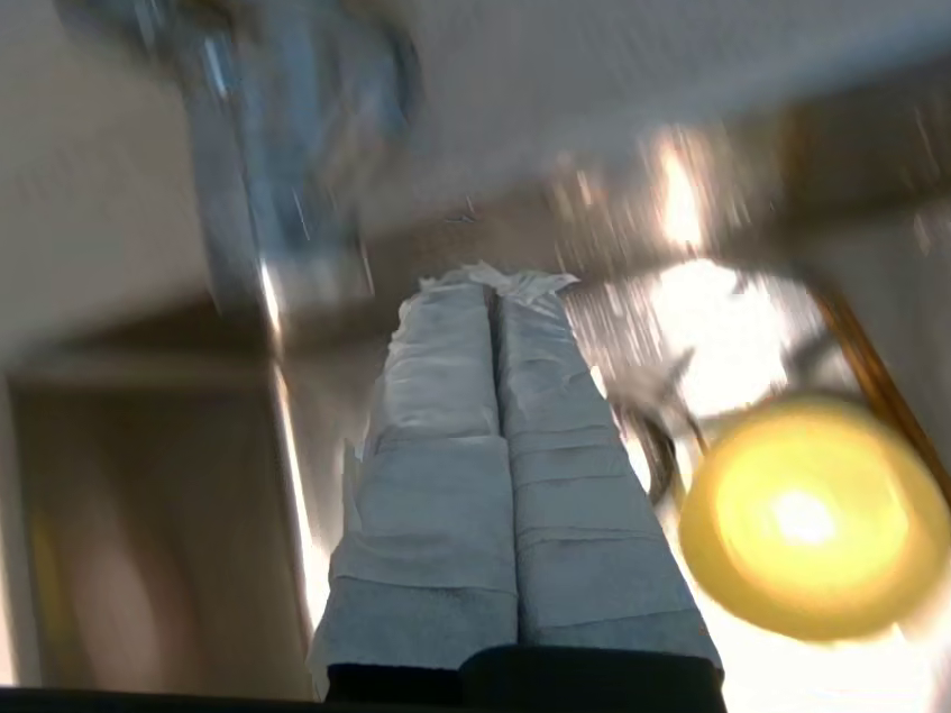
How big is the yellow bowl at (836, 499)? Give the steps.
True size ≈ 12.4 cm
Edge pixels: (741, 616), (892, 431)
Size in pixels = √((892 − 741)² + (616 − 431)²) = 239 px
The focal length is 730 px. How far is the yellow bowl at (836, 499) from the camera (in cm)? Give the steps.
Distance from the camera = focal length × true size / size in pixels = 730 × 12.4 / 239 = 37.9 cm
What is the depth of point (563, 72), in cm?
23.7
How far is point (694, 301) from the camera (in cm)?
41.4
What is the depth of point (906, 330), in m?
0.36
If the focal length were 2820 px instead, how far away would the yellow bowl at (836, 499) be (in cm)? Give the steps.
Distance from the camera = focal length × true size / size in pixels = 2820 × 12.4 / 239 = 146.3 cm
